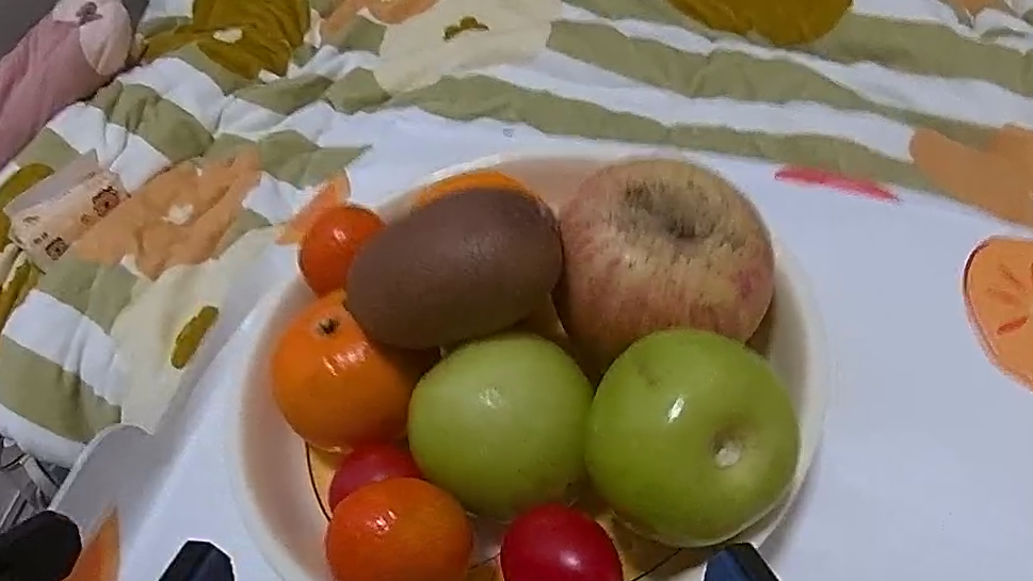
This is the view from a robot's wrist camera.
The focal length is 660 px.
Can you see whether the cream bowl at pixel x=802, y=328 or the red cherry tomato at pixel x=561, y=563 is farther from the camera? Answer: That would be the cream bowl.
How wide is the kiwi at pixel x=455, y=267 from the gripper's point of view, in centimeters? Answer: Approximately 4.0 cm.
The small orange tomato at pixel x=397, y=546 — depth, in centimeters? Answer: The depth is 15.8 cm.
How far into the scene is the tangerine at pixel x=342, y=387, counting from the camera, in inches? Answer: I'd estimate 7.9 in.
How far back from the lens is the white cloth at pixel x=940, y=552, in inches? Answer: I'd say 6.2 in.
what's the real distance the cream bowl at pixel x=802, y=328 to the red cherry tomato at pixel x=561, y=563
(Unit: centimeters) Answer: I'd say 10.4 cm.
